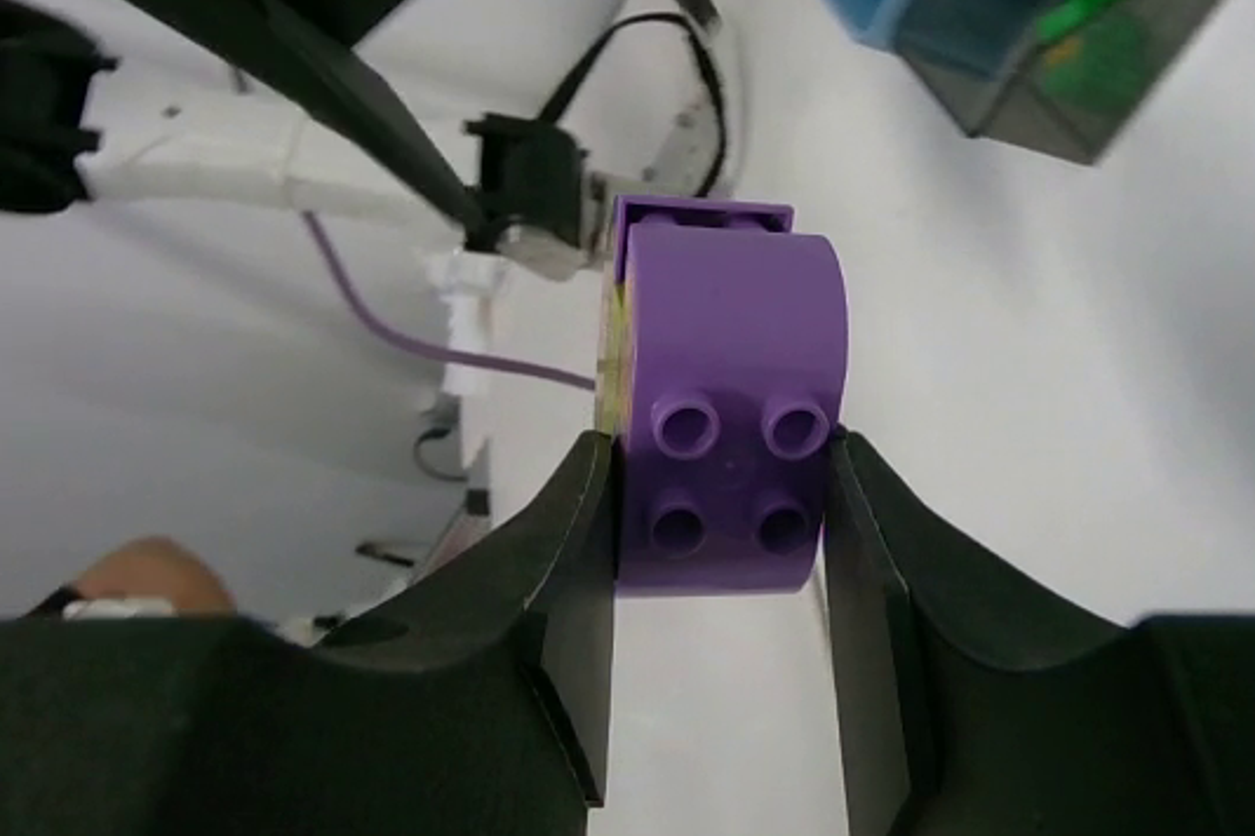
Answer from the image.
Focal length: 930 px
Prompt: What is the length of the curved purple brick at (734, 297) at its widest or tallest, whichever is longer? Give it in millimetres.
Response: 67 mm

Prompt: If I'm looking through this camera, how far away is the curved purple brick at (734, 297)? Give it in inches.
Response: 5.3 in

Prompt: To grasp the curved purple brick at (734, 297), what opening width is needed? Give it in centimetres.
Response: 3.1 cm

